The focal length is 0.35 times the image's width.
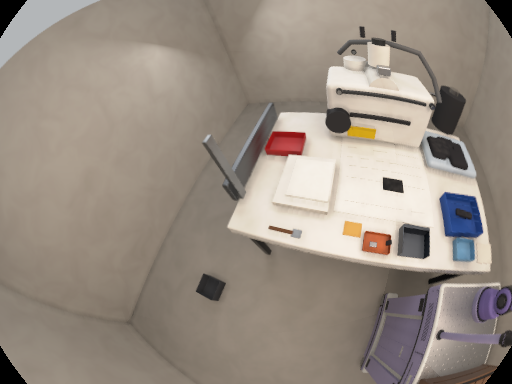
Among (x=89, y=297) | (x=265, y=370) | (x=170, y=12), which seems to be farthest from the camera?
(x=170, y=12)

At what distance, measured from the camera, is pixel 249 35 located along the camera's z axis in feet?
7.356

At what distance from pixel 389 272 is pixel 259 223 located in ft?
4.481

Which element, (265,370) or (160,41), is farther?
(160,41)

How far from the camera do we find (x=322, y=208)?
957 mm

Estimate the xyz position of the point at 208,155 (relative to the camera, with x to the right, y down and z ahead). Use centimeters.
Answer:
(-78.5, -60.3, 286.4)

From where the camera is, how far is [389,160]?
1012mm

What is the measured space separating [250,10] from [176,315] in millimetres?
4385

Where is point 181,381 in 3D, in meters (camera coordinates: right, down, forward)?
(-0.771, 1.962, 0.991)

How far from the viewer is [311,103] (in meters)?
2.993

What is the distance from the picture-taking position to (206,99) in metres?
2.549

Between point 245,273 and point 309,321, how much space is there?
2.615 ft

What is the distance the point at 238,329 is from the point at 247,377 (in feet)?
1.794

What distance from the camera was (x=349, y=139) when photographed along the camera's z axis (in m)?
1.220

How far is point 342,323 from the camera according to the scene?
1.154m

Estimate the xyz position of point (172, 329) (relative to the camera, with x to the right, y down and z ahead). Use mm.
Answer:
(-966, 1591, 1496)

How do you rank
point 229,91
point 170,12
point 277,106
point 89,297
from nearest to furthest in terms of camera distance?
point 89,297, point 170,12, point 229,91, point 277,106

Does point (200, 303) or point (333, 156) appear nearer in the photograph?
point (333, 156)

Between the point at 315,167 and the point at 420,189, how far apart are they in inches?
29.72

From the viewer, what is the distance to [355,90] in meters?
0.884

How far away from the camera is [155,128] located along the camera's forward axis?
1.881 meters

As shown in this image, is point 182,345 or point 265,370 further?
point 182,345

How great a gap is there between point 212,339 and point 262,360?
552 millimetres
